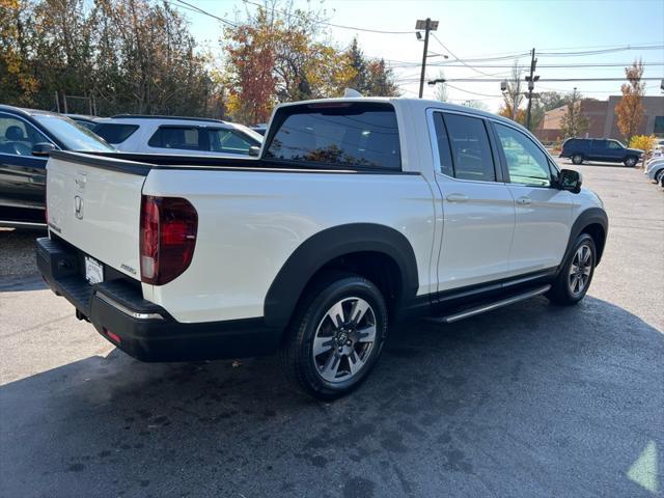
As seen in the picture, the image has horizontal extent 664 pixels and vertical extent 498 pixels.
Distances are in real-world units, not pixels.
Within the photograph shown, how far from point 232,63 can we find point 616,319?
24.6 metres

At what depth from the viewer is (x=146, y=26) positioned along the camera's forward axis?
64.6 feet

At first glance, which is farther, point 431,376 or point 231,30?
point 231,30

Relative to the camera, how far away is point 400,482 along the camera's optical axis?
246 centimetres

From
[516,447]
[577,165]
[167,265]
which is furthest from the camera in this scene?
[577,165]

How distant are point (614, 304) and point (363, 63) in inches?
2087

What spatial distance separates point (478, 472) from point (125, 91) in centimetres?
2180

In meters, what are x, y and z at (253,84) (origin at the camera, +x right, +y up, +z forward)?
(-4.06, 8.53, 25.41)

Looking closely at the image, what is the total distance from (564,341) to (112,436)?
3717mm

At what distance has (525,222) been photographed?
430 cm

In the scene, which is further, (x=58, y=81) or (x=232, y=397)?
(x=58, y=81)

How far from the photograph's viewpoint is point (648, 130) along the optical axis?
61.2 meters

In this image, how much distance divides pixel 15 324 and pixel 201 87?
20.2 metres

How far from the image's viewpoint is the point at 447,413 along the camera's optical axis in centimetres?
313

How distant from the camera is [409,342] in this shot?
4254 millimetres

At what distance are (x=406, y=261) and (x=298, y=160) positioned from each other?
1420 millimetres

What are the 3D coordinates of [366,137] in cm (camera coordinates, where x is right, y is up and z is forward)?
(26, 84, 369)

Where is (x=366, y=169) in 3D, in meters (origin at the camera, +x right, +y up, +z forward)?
(0.26, 0.59, 3.62)

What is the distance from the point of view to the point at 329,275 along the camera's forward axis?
10.1ft

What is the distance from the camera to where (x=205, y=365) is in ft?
12.0

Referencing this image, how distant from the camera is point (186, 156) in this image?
4199mm

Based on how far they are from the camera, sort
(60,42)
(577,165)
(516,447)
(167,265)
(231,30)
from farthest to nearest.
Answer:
(577,165)
(231,30)
(60,42)
(516,447)
(167,265)

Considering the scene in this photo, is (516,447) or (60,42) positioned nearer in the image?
(516,447)
